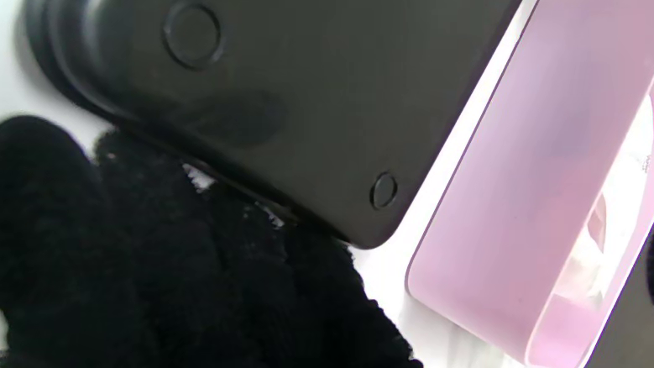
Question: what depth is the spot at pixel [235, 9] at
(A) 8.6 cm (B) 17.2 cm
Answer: A

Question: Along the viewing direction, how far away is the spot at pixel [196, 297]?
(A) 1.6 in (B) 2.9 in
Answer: B

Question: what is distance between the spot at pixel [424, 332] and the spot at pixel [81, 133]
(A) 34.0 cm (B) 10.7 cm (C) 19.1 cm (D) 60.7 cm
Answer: C

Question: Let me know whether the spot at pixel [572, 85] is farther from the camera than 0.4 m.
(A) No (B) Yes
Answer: A

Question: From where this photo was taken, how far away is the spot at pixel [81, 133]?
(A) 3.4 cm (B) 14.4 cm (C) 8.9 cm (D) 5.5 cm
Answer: C

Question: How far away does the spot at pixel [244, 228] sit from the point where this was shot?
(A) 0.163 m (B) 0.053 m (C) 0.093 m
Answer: C

